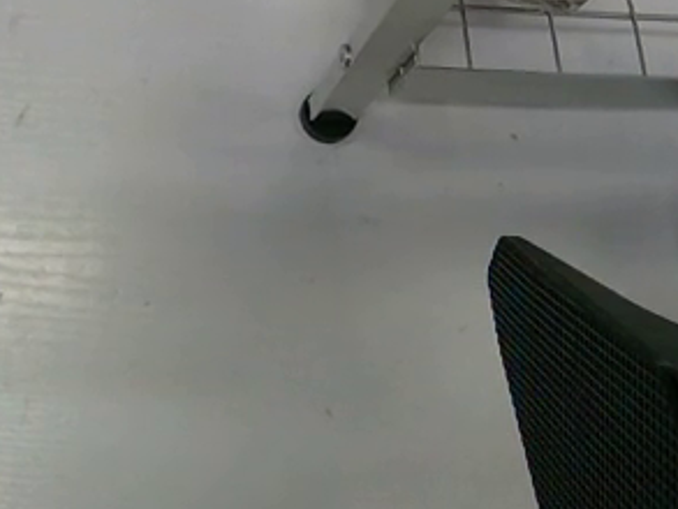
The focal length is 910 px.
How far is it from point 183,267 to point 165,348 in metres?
0.031

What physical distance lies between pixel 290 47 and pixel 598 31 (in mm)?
145

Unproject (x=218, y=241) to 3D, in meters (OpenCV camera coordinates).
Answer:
(-0.047, -0.005, 0.352)

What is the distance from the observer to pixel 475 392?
369 millimetres

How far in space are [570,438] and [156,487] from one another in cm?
24.2

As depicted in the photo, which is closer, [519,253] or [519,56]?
[519,253]

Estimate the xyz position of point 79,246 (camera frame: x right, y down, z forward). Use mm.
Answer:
(-98, -3, 337)

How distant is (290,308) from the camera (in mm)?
355

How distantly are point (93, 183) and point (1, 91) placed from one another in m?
0.052

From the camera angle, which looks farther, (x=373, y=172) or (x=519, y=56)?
(x=519, y=56)

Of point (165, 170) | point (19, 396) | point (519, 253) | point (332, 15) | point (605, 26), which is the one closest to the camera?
point (519, 253)

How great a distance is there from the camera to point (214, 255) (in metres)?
0.350

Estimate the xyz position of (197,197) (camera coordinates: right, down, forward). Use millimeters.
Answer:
(-56, -22, 353)

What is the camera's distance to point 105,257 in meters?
0.339

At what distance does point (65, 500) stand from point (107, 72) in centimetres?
16.1

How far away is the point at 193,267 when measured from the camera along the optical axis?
348 mm

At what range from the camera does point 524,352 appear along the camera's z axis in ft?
0.445

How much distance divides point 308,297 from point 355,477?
0.225ft

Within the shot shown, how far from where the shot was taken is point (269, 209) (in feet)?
1.180

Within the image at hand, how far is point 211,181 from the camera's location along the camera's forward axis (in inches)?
13.99

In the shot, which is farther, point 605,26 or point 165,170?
point 605,26

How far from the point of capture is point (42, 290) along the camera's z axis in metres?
0.331

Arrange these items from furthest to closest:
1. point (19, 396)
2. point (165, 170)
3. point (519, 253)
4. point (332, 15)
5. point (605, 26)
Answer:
1. point (605, 26)
2. point (332, 15)
3. point (165, 170)
4. point (19, 396)
5. point (519, 253)
